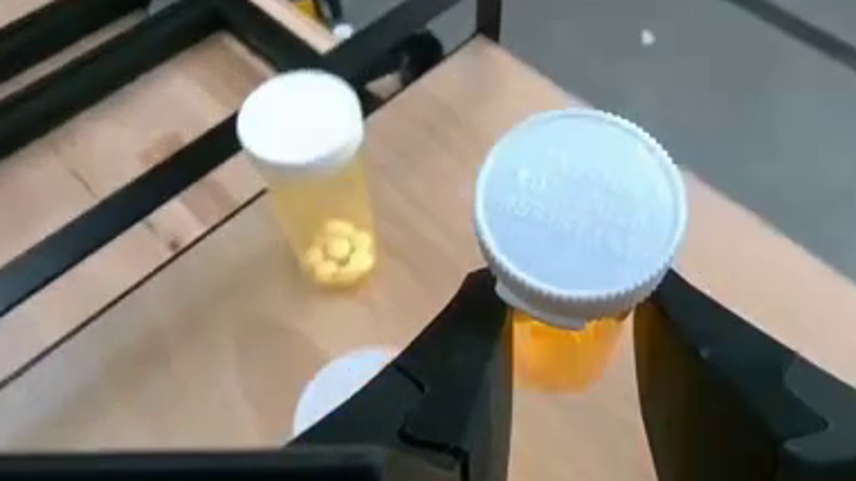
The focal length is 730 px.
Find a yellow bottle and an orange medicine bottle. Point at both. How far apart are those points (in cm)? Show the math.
Yellow bottle: pixel (315, 185), depth ≈ 16.1 cm
Orange medicine bottle: pixel (576, 228), depth ≈ 8.4 cm
Offset in the image plane ≈ 5.1 cm
Depth offset = 16.1 − 8.4 = 7.7 cm
Straight-line distance = √(offset in the image plane² + depth offset²) = √(5.1² + 7.7²) = 9.2 cm
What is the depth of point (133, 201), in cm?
17.7
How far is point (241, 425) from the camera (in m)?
0.180
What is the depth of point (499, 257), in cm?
8.2
